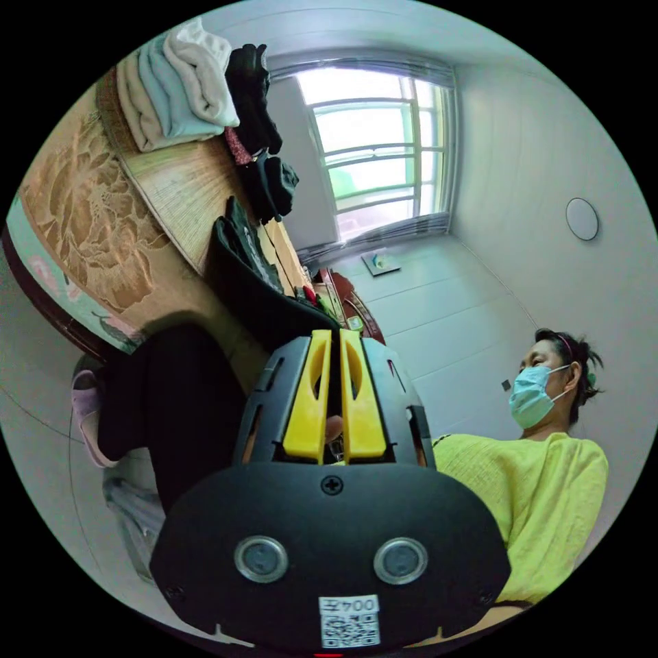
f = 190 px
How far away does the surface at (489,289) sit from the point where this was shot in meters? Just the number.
2.31
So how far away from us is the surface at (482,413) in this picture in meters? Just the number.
1.60
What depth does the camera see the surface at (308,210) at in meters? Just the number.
2.49
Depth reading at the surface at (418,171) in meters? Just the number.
2.27
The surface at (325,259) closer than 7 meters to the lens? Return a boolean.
true
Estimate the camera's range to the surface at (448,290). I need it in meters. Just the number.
2.47
